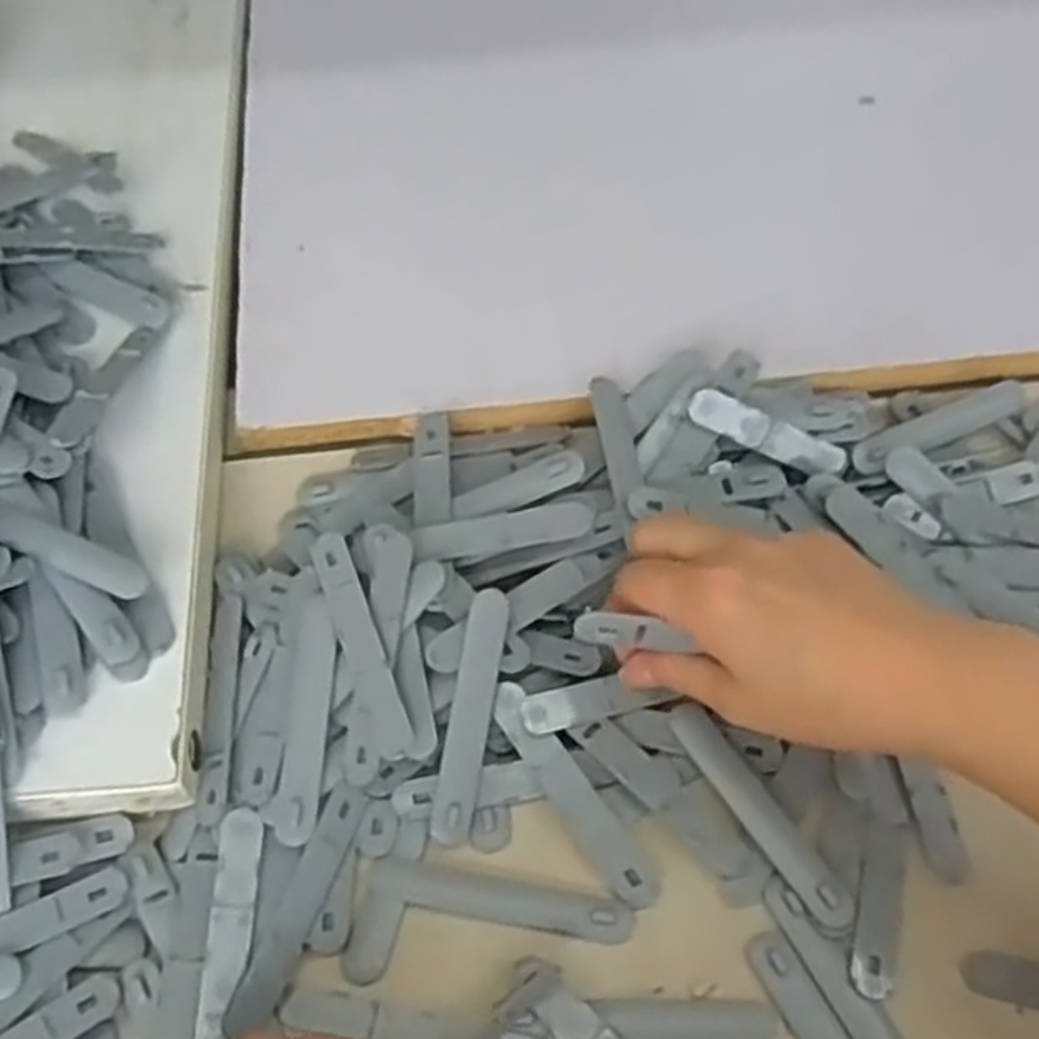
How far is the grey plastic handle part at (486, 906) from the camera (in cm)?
38.5
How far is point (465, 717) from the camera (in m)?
0.40
